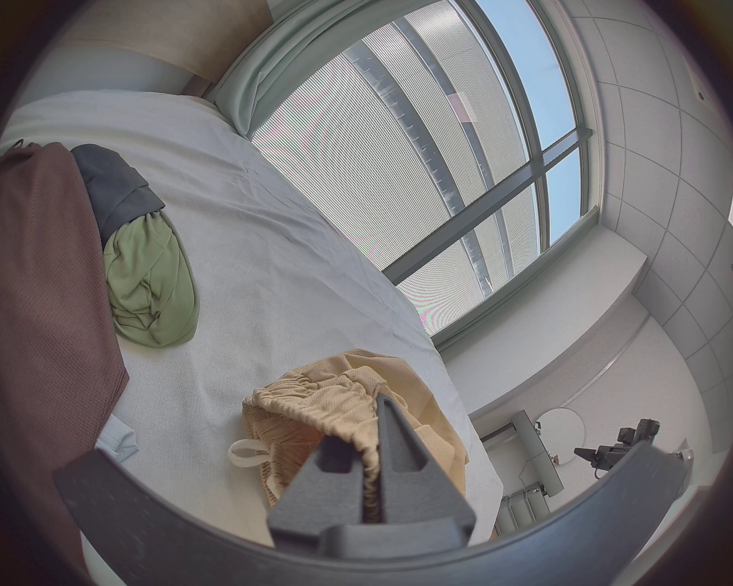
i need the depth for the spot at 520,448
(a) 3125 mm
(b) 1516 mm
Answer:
b
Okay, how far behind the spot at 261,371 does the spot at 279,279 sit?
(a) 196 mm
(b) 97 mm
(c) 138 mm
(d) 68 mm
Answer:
c
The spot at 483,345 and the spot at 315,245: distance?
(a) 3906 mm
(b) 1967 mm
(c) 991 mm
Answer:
b
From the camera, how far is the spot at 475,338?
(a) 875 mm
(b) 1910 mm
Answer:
b
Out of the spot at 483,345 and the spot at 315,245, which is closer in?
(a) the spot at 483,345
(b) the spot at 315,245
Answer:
b
